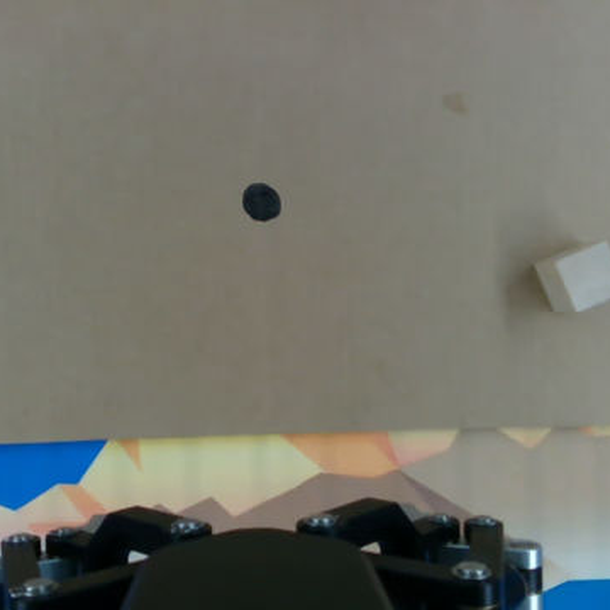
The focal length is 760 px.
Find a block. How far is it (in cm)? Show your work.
Position in the image: (582, 278)
Endpoints: (570, 250), (592, 305)
Apparent span = sqrt((592 - 570)^2 + (305 - 250)^2) = 59 px
Actual span: about 3.1 cm
Distance from the camera = focal length * actual span / apparent span = 760 * 3.1 / 59 = 39.9 cm
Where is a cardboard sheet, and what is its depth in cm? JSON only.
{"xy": [476, 134], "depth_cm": 43.9}
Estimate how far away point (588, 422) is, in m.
0.44
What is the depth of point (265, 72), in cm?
43.6
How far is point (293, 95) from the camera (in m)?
0.44
